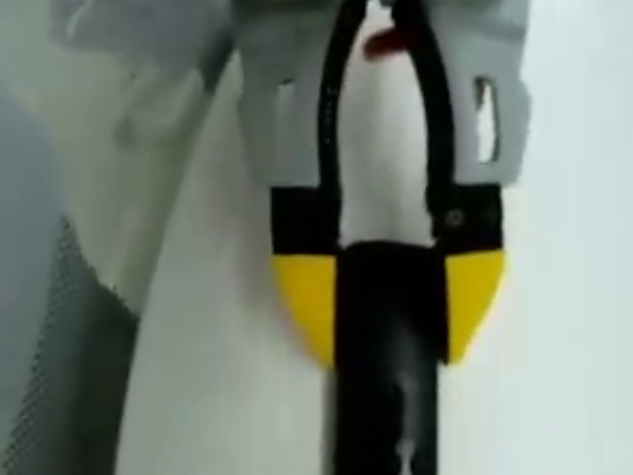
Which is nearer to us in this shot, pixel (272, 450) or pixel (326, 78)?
pixel (326, 78)

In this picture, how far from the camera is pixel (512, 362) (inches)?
6.7

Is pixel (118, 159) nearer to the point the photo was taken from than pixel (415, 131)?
No

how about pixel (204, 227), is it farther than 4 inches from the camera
Yes

